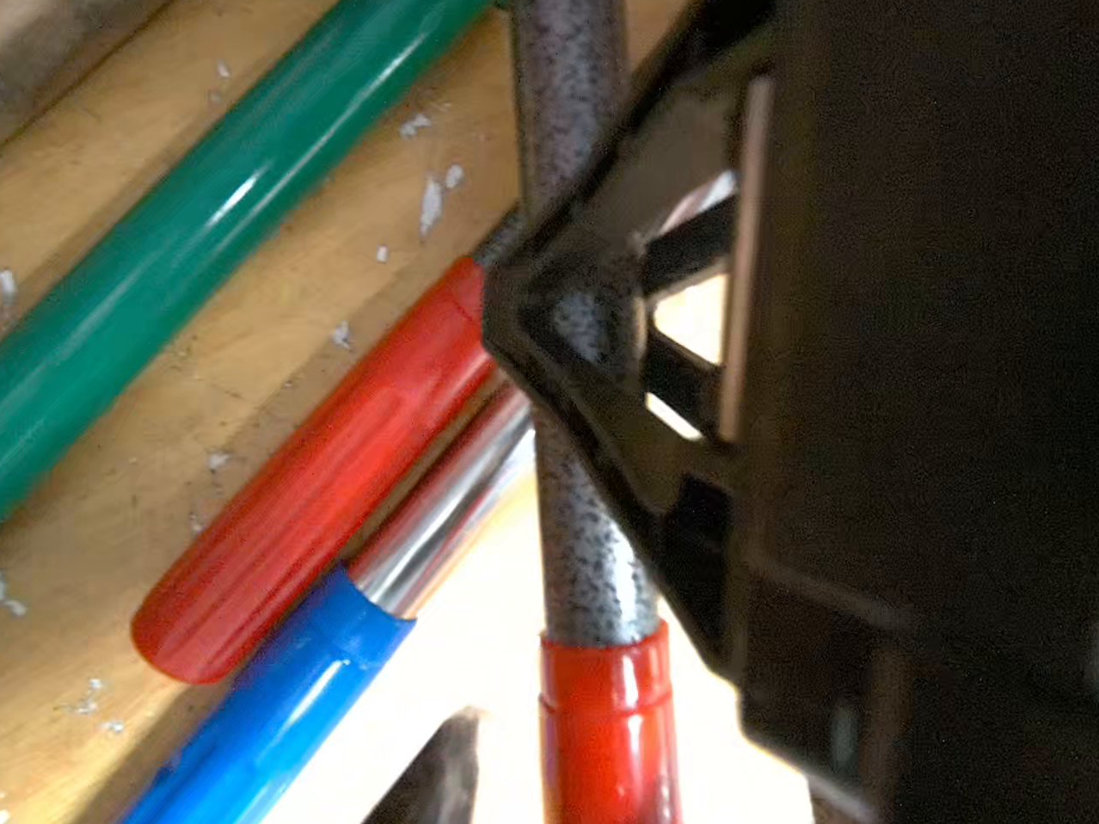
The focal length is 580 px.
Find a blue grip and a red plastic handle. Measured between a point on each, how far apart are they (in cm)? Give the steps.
Blue grip: at (217, 787), depth ≈ 13.4 cm
Red plastic handle: at (241, 575), depth ≈ 13.3 cm
Gap across the image ≈ 4.7 cm
Depth gap = 13.4 - 13.3 = 0.1 cm
Distance = sqrt(gap across the image^2 + depth gap^2) = sqrt(4.7^2 + 0.1^2) = 4.7 cm
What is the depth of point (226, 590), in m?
0.132
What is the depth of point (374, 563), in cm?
14.2
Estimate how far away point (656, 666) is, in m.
0.097
